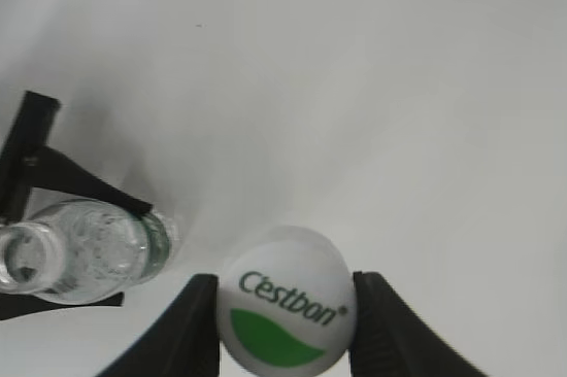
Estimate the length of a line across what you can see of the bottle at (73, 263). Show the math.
Physical span ≈ 5.6 cm
Endpoints: (66, 304), (86, 199)
Apparent span = √((86 − 66)² + (304 − 199)²) = 107 px
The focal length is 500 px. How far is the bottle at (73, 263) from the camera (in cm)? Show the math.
Depth = focal length × physical span / apparent span = 500 × 5.6 / 107 = 26.2 cm
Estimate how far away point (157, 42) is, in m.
0.393
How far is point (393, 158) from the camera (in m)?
0.390
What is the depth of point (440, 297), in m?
0.385
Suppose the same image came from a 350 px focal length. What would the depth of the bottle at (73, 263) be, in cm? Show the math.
Depth = focal length × physical span / apparent span = 350 × 5.6 / 107 = 18.3 cm
